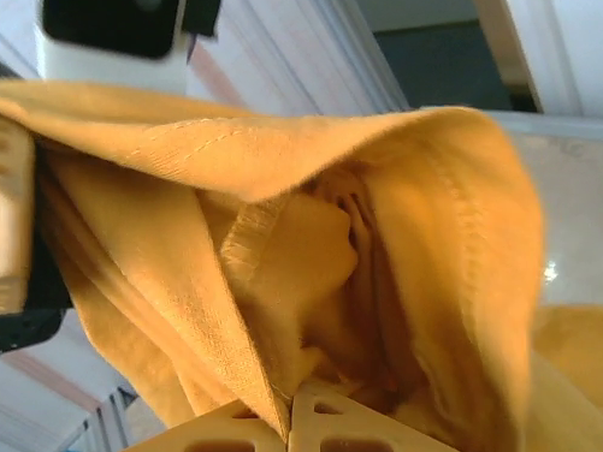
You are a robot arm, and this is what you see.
farther from camera: the surface at 391,76 or the surface at 13,279?

the surface at 391,76

What depth does the camera see the surface at 110,130 at?

about 4 inches

How far is the surface at 391,76 from the surface at 13,279?

about 34 inches

I'm trying to tell which is farther from the camera, the surface at 592,287 or the surface at 332,70.

the surface at 332,70

need distance the surface at 126,415 to the surface at 110,130

about 30 inches

What's the range from the camera to the surface at 290,342?

about 4 inches

Looking at this photo, what's the depth of the surface at 126,415?

about 29 inches

